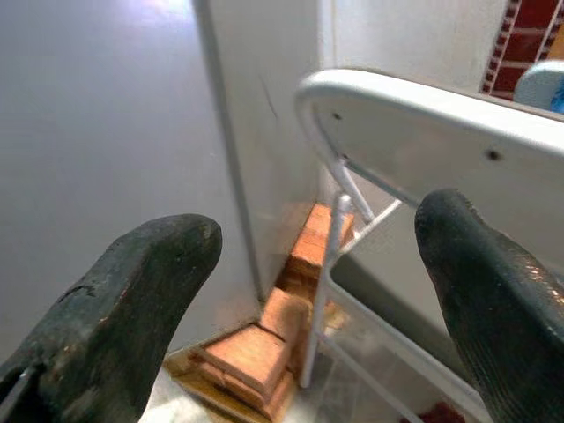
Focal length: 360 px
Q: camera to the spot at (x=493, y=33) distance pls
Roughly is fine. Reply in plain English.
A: The camera's distance to the spot at (x=493, y=33) comes out to 59 centimeters.
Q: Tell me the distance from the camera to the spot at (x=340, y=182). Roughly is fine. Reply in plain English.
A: The camera is separated from the spot at (x=340, y=182) by 44 centimeters.
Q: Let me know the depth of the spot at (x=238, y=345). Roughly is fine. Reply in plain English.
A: The camera's distance to the spot at (x=238, y=345) comes out to 72 centimeters.
